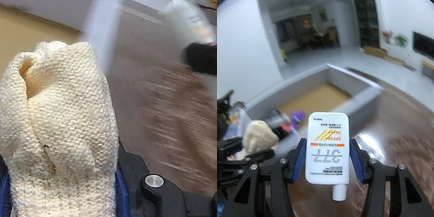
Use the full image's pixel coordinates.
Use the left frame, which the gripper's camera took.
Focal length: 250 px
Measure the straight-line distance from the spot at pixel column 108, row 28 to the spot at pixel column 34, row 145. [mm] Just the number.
223
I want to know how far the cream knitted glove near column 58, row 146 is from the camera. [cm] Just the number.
8.4
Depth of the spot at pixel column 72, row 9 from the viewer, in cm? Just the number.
40.3
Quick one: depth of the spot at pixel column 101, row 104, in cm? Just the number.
9.3
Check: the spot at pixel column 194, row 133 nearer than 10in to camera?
No
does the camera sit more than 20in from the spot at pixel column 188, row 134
No
